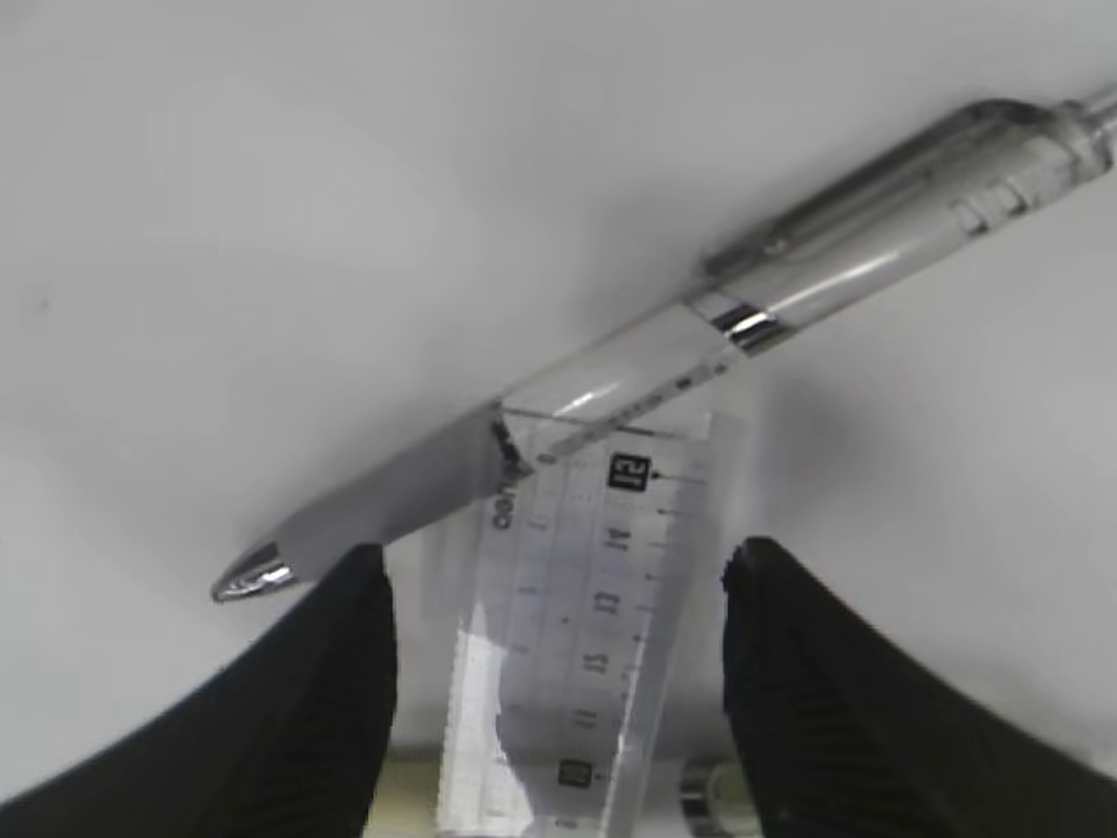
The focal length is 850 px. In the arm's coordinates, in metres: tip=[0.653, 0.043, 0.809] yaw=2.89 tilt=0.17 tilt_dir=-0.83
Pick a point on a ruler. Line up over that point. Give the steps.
Ruler: at (583, 549)
Where the gripper would land: (553, 566)
Gap right in the picture ≈ 0.005 m
Gap up in the picture ≈ 0.005 m
Picture right, in the arm's axes = (cos(yaw), sin(yaw)) = (cos(2.89), sin(2.89)) = (-0.969, 0.249)
Picture up, in the arm's axes = (-sin(yaw), cos(yaw)) = (-0.249, -0.969)
Move = gap right · picture right + gap up · picture up = 0.005 · (-0.969, 0.249) + 0.005 · (-0.249, -0.969) = (-0.006, -0.004) m
Goal = tip + move = (0.653, 0.043) + (-0.006, -0.004) = (0.647, 0.039) m
Distance to move = √((-0.006)² + (-0.004)²) = 0.007 m
Lined up before moving (within 0.02 m)? 0.007 < 0.02, so yes
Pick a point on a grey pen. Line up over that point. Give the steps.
Grey pen: at (1002, 157)
Where the gripper would land: (553, 566)
Gap right in the picture ≈ 0.056 m
Gap up in the picture ≈ 0.056 m
Picture right, in the arm's axes = (cos(yaw), sin(yaw)) = (cos(2.89), sin(2.89)) = (-0.969, 0.249)
Picture up, in the arm's axes = (-sin(yaw), cos(yaw)) = (-0.249, -0.969)
Move = gap right · picture right + gap up · picture up = 0.056 · (-0.969, 0.249) + 0.056 · (-0.249, -0.969) = (-0.068, -0.040) m
Goal = tip + move = (0.653, 0.043) + (-0.068, -0.040) = (0.585, 0.003) m
Distance to move = √((-0.068)² + (-0.040)²) = 0.079 m
Lined up before moving (within 0.02 m)? 0.079 ≥ 0.02, so no
